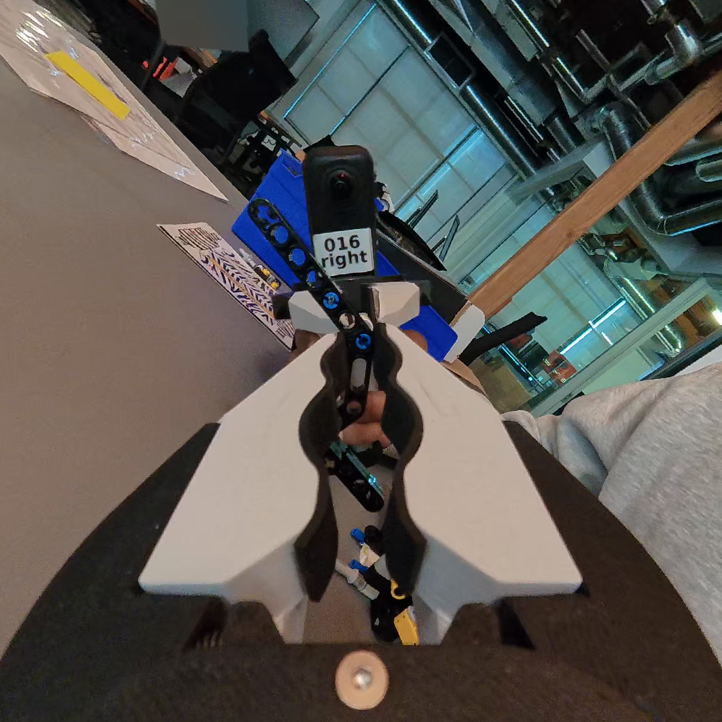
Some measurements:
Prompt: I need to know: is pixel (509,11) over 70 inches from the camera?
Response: yes

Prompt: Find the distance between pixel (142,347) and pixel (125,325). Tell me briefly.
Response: roughly 0.6 inches

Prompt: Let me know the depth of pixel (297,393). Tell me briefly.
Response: Depth: 4.1 inches.

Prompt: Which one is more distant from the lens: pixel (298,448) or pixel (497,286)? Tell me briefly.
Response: Pixel (497,286) is deeper.

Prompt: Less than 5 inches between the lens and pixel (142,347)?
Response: no

